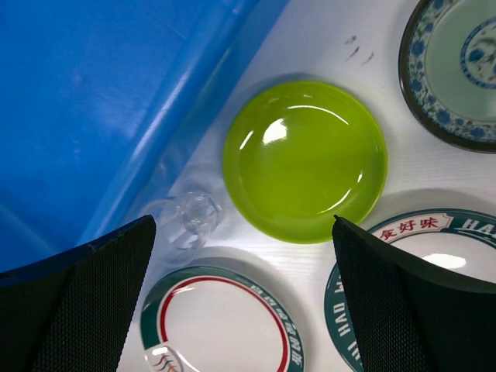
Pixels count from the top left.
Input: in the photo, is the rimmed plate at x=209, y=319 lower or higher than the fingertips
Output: lower
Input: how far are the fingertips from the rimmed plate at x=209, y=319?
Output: approx. 0.255 m
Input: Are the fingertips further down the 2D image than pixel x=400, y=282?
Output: no
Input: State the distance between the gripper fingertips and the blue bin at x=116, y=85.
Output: approx. 0.259 m
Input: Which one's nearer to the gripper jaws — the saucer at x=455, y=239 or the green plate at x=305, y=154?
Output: the green plate
